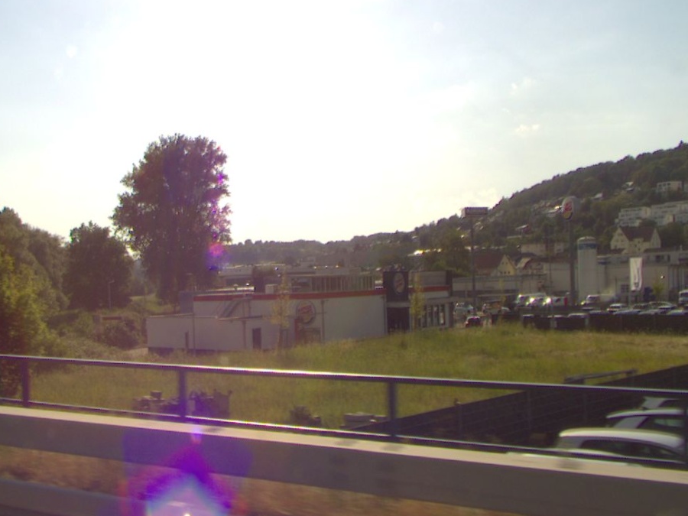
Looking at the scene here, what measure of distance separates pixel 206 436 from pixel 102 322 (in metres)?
54.3

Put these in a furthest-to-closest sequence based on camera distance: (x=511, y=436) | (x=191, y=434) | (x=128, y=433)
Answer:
(x=191, y=434), (x=511, y=436), (x=128, y=433)

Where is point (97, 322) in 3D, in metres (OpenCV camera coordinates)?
(-20.55, 5.14, 60.29)

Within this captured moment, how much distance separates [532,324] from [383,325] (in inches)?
565

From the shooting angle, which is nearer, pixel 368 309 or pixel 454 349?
pixel 454 349

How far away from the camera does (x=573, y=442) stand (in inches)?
585

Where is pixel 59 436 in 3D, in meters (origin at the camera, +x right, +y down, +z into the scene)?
(-7.39, 4.48, 18.48)

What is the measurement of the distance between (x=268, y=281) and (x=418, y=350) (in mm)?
34019

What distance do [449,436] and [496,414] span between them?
161 centimetres

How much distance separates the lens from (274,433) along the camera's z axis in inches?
775

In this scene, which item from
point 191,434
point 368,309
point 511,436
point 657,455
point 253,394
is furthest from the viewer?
point 368,309

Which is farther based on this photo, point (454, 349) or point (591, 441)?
point (454, 349)

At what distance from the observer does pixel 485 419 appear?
627 inches

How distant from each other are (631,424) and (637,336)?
150 feet

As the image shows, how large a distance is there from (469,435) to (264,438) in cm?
613

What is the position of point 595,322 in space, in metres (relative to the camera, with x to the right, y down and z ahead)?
(20.27, 5.29, 67.17)

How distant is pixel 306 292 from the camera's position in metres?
60.8

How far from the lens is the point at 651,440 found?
14.4 metres

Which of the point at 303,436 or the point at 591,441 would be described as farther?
the point at 303,436

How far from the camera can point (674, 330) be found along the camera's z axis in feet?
206

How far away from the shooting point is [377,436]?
13.4m

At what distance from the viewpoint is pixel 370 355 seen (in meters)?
39.9

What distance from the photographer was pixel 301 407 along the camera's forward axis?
65.8 ft
